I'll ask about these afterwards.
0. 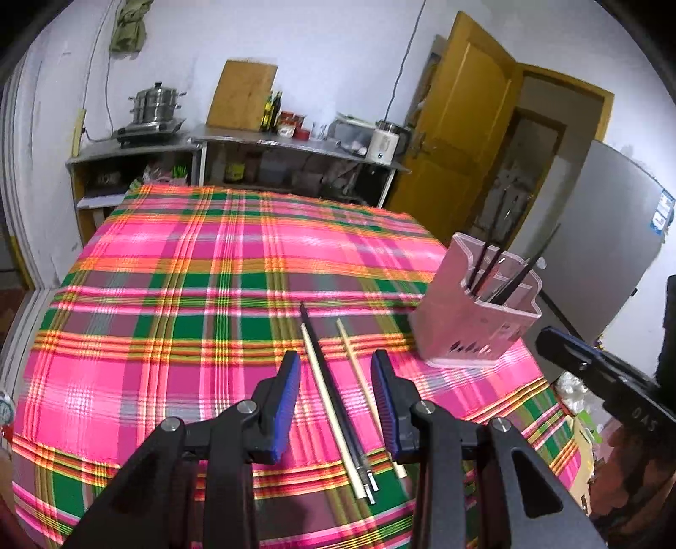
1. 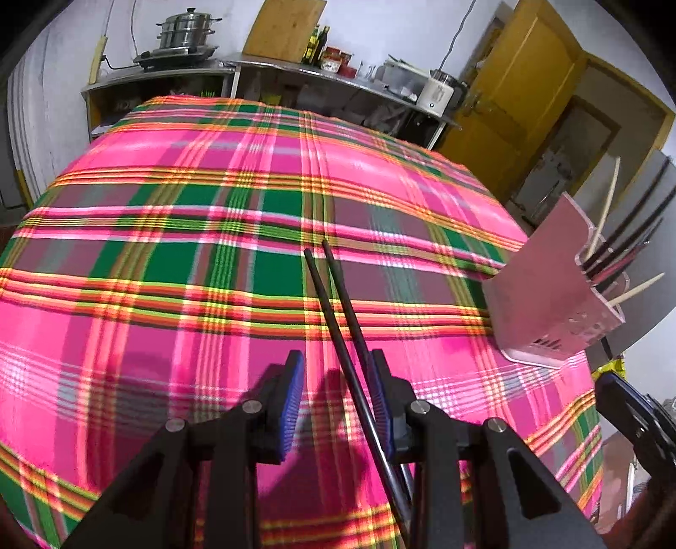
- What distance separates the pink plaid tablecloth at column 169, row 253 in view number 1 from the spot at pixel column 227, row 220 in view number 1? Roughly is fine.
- 54 millimetres
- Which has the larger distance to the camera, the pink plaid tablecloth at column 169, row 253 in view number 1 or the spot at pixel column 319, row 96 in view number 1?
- the spot at pixel column 319, row 96 in view number 1
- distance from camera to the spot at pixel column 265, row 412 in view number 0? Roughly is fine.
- 77 millimetres
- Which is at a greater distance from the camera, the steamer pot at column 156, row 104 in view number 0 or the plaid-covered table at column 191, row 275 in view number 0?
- the steamer pot
